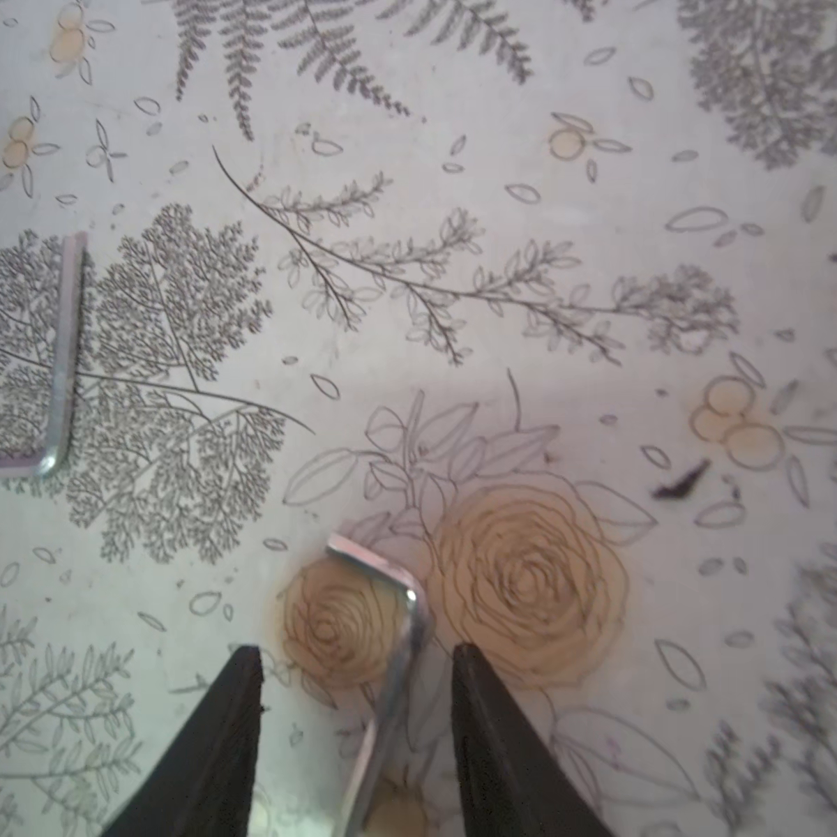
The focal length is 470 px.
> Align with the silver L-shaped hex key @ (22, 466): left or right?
Left
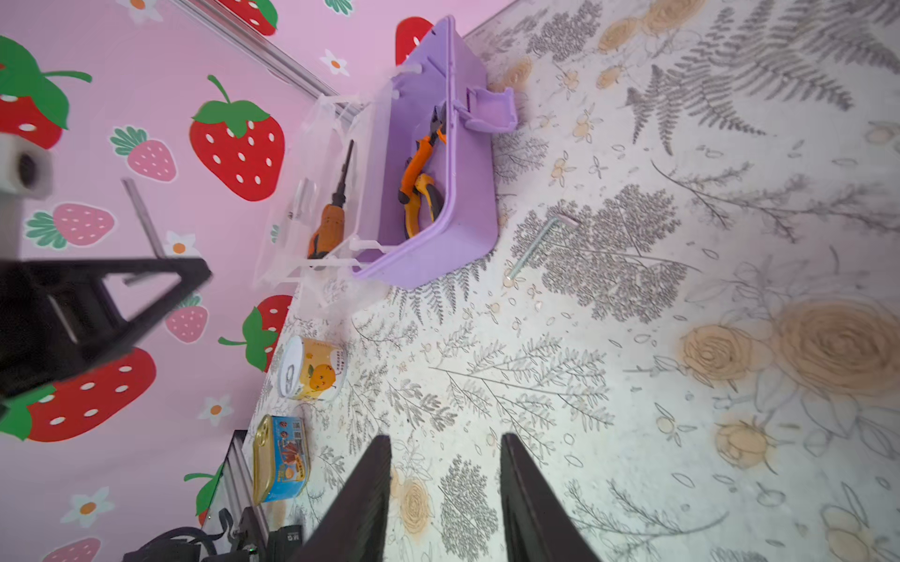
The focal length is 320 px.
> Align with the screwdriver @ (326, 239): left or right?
Left
